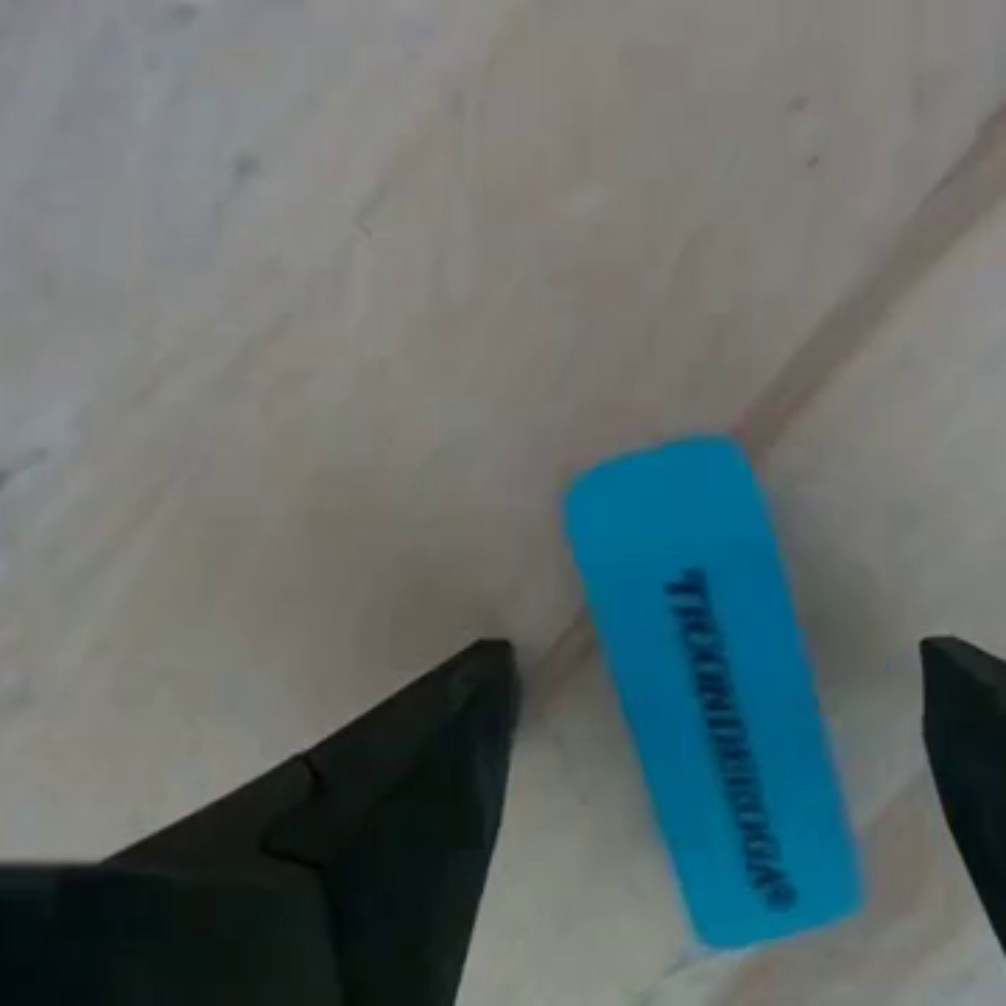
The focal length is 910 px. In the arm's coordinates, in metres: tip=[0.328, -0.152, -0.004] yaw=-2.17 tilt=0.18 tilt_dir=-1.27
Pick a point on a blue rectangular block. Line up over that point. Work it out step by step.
Blue rectangular block: pixel (719, 697)
Going straight down, the gripper lands at: (708, 668)
Error right in the picture ≈ 0.001 m
Error up in the picture ≈ -0.004 m
Picture right, in the arm's axes = (cos(yaw), sin(yaw)) = (cos(-2.17), sin(-2.17)) = (-0.564, -0.826)
Picture up, in the arm's axes = (-sin(yaw), cos(yaw)) = (0.826, -0.564)
Move = error right * picture right + error up * picture up = 0.001 * (-0.564, -0.826) + (-0.004) * (0.826, -0.564) = (-0.004, 0.001) m
Goal = tip + move = (0.328, -0.152) + (-0.004, 0.001) = (0.324, -0.151) m
Distance to move = sqrt((-0.004)^2 + 0.001^2) = 0.004 m
Lined up before moving (within 0.02 m)? 0.004 < 0.02, so yes
